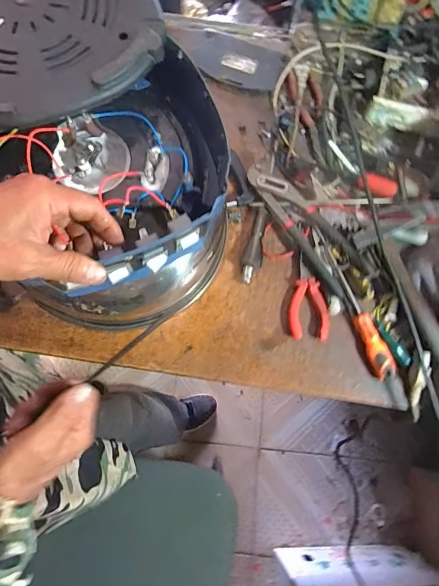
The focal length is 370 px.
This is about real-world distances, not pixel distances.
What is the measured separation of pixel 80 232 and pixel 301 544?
1.252m

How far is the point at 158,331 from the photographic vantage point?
50.4cm

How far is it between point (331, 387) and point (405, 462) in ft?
3.302

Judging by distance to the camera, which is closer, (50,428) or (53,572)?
(50,428)

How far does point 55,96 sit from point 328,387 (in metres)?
0.454

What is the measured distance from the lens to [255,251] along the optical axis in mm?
526

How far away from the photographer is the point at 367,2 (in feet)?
1.686

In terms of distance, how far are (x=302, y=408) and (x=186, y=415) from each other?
0.408m

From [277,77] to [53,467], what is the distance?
64.2 cm

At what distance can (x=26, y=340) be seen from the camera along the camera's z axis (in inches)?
19.46

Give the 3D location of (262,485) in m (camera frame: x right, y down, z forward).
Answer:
(0.140, 0.620, 1.193)

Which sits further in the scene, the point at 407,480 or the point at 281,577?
the point at 407,480

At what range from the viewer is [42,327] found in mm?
498

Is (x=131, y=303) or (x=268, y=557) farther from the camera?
(x=268, y=557)

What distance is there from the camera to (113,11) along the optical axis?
0.364 m

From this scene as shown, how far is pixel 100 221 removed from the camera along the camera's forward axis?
31.6cm

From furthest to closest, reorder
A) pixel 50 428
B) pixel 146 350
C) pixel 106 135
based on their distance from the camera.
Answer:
pixel 146 350 → pixel 106 135 → pixel 50 428

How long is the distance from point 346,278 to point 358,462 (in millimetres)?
998

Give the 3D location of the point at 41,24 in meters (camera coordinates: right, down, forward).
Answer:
(-0.171, -0.257, 0.355)

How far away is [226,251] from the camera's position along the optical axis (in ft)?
1.795

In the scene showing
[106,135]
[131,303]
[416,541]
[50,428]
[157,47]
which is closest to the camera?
[50,428]

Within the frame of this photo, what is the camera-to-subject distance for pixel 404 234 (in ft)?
1.689

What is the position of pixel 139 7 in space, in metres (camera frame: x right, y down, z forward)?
(-0.078, -0.279, 0.361)
